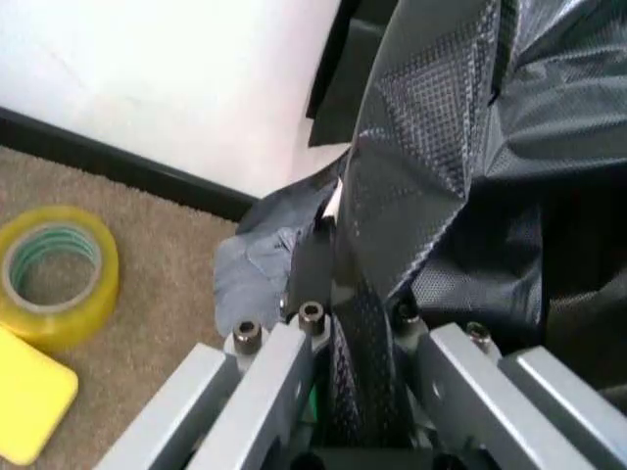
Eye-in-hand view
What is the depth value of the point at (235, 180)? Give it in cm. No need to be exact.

roughly 47 cm

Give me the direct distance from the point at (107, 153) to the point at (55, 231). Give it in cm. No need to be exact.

roughly 10 cm

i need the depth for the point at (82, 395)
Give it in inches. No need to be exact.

roughly 13 in

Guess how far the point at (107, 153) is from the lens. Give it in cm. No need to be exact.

roughly 42 cm

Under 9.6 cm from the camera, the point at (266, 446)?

yes

